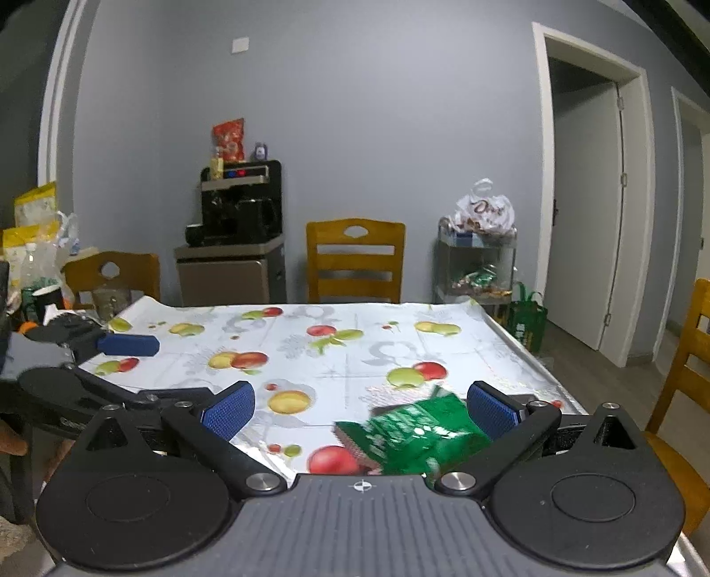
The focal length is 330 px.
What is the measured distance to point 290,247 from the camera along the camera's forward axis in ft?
5.153

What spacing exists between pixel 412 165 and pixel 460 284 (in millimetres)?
599

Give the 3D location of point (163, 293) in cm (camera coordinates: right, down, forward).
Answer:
(-112.0, -5.9, 163.3)

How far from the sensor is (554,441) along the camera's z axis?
2.96 inches

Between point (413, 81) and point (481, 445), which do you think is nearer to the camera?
point (481, 445)

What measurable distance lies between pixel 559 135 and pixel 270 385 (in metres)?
2.923

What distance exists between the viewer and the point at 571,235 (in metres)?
2.270

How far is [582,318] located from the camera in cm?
222.7

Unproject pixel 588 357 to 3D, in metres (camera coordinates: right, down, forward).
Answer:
(1.653, 0.386, 1.995)

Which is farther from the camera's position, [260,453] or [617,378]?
[617,378]

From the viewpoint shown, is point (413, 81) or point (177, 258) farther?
point (413, 81)

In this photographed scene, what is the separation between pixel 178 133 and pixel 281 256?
2.991 feet

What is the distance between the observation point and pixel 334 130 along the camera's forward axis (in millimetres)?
1405

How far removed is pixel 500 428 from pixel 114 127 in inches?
66.89

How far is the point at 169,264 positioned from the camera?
5.203ft

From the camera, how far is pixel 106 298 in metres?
0.606

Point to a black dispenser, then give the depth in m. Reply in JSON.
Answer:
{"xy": [240, 213], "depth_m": 1.357}

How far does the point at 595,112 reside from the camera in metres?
1.708

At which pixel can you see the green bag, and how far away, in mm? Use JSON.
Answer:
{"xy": [413, 437], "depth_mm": 231}
